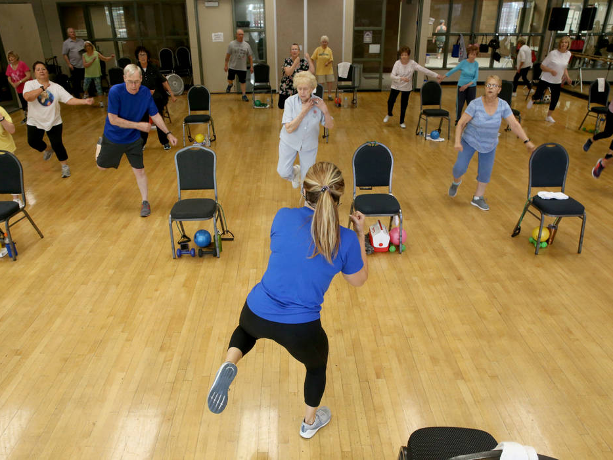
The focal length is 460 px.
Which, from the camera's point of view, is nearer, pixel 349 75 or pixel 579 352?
pixel 579 352

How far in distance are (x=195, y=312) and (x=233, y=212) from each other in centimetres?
197

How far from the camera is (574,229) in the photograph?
5048 millimetres

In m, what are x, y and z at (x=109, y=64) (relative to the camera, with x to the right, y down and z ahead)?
(-5.66, -4.74, 13.10)

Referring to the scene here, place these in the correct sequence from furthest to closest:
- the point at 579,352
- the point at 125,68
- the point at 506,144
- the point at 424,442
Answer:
the point at 506,144 > the point at 125,68 > the point at 579,352 > the point at 424,442

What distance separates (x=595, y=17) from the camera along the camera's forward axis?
509 inches

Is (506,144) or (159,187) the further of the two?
(506,144)

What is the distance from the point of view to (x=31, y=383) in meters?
3.01

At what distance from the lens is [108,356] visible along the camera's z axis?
3252 mm

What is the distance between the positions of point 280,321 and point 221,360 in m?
1.31

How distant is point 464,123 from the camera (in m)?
5.09

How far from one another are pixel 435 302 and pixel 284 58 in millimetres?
10031

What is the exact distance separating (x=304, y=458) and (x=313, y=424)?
0.61 feet

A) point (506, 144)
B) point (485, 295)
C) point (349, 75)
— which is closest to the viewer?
point (485, 295)

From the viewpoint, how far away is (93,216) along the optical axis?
212 inches

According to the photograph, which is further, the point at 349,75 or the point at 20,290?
the point at 349,75

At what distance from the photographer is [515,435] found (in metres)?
2.66

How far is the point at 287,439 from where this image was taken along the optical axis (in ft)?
8.70

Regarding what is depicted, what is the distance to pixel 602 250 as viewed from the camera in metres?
4.65

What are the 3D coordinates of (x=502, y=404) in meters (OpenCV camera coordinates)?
(1.22, 1.08, 2.87)

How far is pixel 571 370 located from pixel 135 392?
9.52 feet

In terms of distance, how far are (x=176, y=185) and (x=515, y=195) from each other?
4497mm

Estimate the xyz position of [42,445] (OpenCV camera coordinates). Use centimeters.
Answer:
(-150, 122, 258)
